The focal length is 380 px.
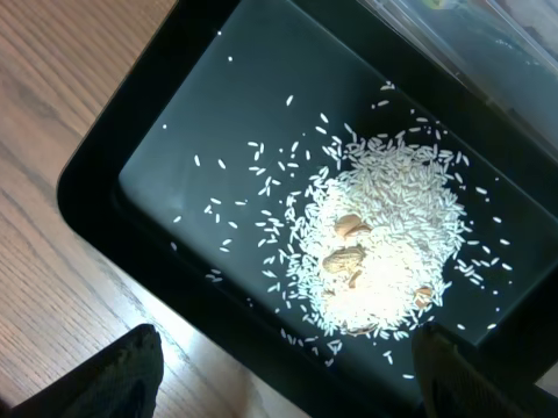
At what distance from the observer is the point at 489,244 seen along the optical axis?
8.95 inches

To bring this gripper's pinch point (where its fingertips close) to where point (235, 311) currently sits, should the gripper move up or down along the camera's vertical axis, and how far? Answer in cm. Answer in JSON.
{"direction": "down", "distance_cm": 3.2}

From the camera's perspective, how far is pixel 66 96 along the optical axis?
0.798 feet

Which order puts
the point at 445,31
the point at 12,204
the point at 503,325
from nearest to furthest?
the point at 445,31 → the point at 503,325 → the point at 12,204

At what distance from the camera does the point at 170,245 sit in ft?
0.810

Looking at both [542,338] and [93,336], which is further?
[93,336]

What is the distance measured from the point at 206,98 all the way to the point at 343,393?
0.209 m

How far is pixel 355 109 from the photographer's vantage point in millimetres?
224

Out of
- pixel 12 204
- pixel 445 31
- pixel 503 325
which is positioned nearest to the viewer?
pixel 445 31

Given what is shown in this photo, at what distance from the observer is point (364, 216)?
22.8 centimetres

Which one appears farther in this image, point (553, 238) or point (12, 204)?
point (12, 204)

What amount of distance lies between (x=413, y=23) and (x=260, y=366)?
0.699 ft

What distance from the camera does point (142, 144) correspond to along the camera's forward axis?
0.240 m

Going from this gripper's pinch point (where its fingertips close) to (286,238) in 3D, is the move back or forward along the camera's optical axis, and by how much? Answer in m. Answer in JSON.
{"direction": "forward", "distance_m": 0.143}

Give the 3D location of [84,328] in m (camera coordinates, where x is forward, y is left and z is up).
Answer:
(0.264, 0.136, -0.083)

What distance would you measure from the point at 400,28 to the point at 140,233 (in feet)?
0.660

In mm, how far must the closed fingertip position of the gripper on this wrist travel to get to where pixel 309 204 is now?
144

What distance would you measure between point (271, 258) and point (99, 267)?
0.118m

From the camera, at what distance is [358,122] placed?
0.736 feet

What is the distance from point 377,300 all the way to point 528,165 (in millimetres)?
114

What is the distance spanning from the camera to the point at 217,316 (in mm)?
230

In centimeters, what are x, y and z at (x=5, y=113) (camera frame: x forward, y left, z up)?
(24.9, 18.0, 6.3)

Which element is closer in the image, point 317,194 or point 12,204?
point 317,194

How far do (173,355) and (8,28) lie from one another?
0.240m

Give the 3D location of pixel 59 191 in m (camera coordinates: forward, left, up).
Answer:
(0.205, 0.119, 0.010)

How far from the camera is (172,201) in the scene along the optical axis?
0.243 meters

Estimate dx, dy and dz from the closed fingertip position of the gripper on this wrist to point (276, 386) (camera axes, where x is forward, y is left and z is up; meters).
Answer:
(0.114, 0.002, -0.065)
